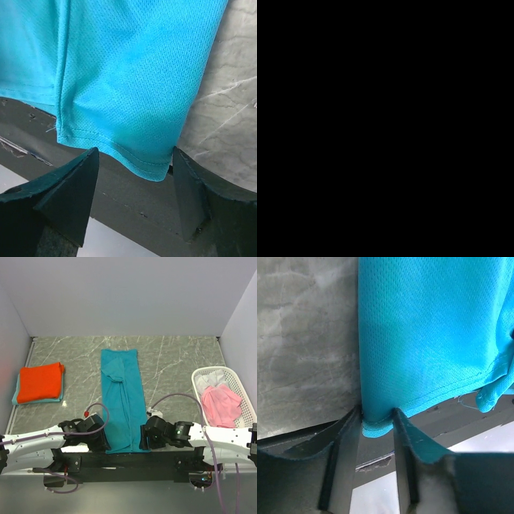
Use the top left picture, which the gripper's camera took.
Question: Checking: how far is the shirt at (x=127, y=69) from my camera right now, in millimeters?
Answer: 128 mm.

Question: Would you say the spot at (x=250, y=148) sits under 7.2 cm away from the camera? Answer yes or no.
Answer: No.

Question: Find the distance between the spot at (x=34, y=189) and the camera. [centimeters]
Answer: 7.7 cm.

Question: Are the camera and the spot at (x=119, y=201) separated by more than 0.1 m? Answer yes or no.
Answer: Yes.

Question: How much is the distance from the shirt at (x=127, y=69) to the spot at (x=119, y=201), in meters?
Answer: 0.139 m.

